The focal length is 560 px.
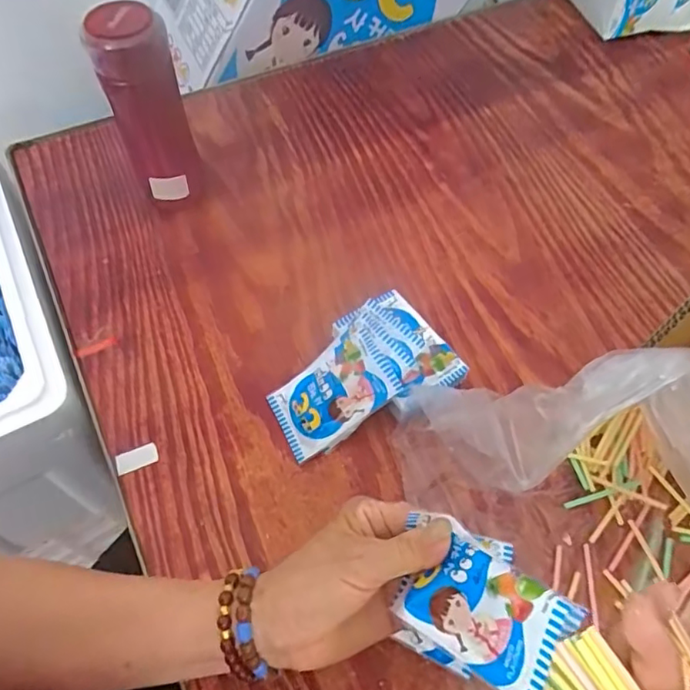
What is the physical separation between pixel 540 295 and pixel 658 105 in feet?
1.14

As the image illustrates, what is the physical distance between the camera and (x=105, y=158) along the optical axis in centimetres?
63.3

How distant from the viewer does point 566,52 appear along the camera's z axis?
0.75 metres

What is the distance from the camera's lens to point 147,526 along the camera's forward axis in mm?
419

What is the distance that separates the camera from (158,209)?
58.9 centimetres

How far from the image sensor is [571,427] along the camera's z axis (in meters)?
0.32

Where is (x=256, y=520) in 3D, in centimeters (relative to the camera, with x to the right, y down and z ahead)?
(-6.7, 13.3, 42.1)

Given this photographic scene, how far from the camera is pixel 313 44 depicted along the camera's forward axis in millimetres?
755

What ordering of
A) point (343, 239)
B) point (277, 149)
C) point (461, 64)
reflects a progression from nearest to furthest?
point (343, 239), point (277, 149), point (461, 64)

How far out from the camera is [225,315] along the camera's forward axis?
526 mm

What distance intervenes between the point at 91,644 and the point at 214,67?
673mm

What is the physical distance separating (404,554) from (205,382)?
0.26 m

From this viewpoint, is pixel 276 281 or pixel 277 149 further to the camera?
pixel 277 149

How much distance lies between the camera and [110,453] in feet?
1.48

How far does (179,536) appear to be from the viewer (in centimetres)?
41.7

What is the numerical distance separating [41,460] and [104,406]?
86mm

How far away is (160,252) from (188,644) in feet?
1.27

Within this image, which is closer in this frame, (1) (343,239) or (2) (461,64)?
(1) (343,239)

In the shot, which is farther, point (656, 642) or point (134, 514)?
point (134, 514)

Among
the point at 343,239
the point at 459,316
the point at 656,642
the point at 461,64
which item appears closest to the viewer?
the point at 656,642

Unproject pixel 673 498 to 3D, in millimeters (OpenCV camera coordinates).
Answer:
(250, 117, 422)

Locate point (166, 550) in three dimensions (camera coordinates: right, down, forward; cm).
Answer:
(-13.2, 15.3, 41.2)

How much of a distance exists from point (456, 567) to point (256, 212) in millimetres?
437
